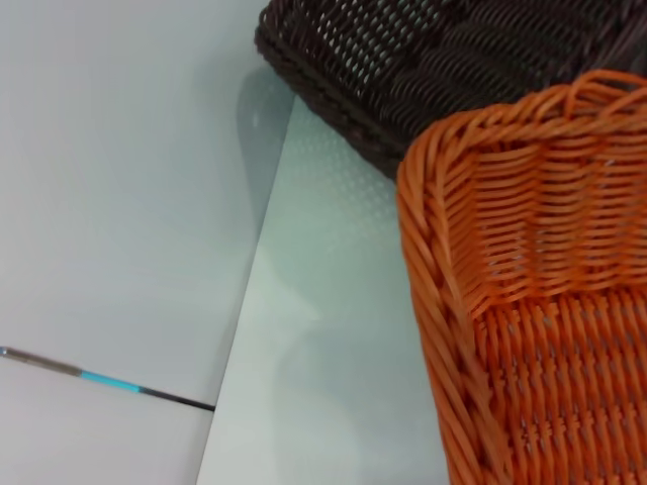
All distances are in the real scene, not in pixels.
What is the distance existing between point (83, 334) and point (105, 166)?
0.086 metres

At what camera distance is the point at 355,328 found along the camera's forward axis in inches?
14.54

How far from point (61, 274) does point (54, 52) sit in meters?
0.105

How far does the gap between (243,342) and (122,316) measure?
9.3cm

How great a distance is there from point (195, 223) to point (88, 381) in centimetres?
10.7

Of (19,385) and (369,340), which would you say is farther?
(369,340)

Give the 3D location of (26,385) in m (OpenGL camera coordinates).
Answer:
(-0.135, -0.065, -0.289)

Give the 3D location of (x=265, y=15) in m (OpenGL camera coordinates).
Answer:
(-0.028, 0.127, -0.343)

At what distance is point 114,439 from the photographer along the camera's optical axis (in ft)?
1.091

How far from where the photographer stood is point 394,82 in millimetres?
378

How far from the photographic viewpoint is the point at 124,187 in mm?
328

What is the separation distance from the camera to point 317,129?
43.4 centimetres

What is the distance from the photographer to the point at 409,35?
14.87 inches

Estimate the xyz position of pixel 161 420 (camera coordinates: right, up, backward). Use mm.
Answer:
(-90, -102, -358)

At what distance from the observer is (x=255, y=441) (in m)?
0.372

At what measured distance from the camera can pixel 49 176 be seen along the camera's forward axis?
11.55 inches

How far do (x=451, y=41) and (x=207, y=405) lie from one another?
0.873 ft

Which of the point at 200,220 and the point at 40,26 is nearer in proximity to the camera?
the point at 40,26

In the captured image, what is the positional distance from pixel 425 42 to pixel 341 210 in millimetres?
115

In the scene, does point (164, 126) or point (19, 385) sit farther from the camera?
point (164, 126)

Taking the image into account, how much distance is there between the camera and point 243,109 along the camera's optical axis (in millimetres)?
400
